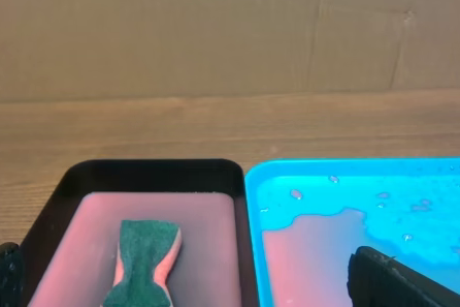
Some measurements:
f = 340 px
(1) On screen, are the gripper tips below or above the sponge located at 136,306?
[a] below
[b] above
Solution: b
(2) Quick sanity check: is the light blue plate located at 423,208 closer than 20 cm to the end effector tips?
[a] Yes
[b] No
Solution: b
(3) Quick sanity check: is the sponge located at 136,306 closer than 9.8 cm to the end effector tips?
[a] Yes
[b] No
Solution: b
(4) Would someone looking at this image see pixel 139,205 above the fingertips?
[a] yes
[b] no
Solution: a
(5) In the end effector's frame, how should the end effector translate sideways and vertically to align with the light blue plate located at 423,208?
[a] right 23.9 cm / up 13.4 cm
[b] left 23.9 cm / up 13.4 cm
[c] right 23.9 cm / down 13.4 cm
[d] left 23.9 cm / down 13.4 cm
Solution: c
